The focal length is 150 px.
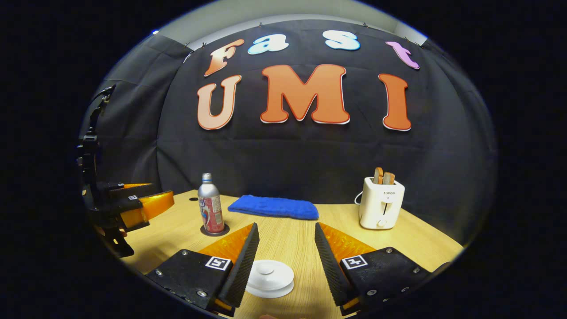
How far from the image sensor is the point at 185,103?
75.5cm

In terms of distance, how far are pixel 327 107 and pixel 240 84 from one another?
482 mm

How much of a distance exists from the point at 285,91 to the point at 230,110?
30.9 cm

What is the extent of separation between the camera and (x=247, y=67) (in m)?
0.609

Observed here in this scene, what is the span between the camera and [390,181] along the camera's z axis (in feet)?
1.260

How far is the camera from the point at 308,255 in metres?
0.276

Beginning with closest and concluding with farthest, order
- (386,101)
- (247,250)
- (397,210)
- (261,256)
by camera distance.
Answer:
(247,250)
(261,256)
(397,210)
(386,101)

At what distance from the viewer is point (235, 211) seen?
21.35 inches

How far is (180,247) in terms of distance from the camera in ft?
0.785

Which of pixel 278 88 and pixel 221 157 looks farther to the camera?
pixel 221 157

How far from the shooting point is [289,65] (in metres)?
0.554

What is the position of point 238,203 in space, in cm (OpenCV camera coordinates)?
(-20.5, 20.2, 58.5)

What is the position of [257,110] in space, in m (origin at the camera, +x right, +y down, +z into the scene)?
(-0.133, -0.291, 0.634)

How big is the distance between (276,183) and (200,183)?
0.521 meters

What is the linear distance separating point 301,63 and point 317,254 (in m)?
0.859

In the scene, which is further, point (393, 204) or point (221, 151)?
point (221, 151)

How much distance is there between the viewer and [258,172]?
0.689 metres

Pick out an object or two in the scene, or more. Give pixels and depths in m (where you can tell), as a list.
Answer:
- blue towel [274,207]: 0.557 m
- white teacup lid [270,274]
- white plastic toaster [382,203]: 0.334 m
